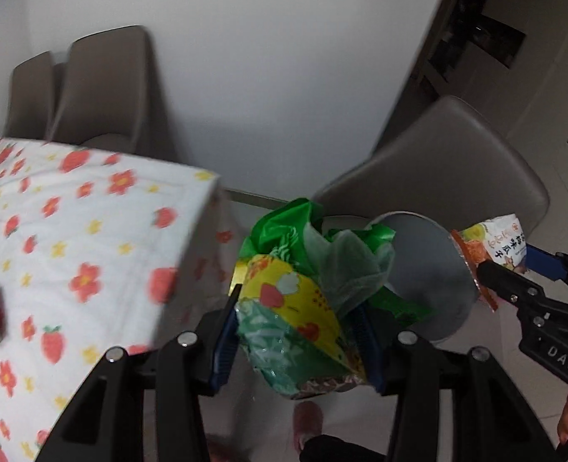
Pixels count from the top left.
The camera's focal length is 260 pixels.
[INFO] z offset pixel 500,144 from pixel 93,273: 5.0 inches
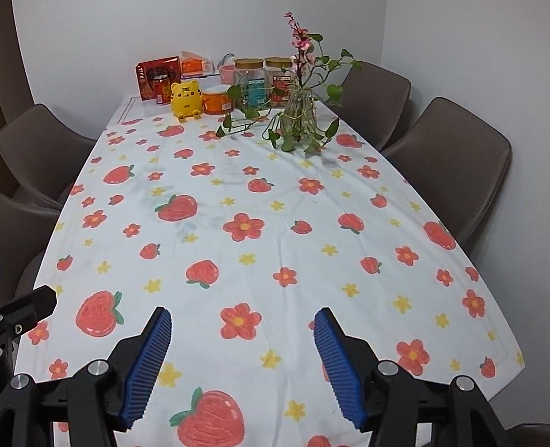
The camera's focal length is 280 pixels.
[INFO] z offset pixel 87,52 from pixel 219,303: 19.7 inches
